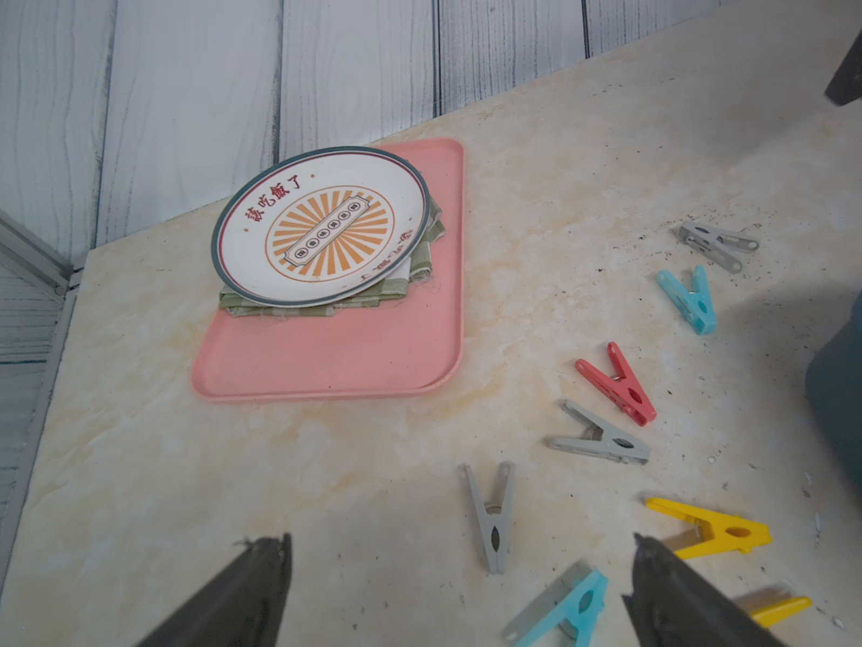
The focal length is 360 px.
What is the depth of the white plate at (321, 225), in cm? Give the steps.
Real size ≈ 19.5 cm
Opposite edges: (214, 265), (426, 188)
Apparent size = √((426 − 214)² + (265 − 188)²) = 226 px
Depth = focal length × real size ÷ apparent size = 360 × 19.5 ÷ 226 = 31.1 cm
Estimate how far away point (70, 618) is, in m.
0.216
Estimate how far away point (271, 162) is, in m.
0.444
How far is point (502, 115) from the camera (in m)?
0.439
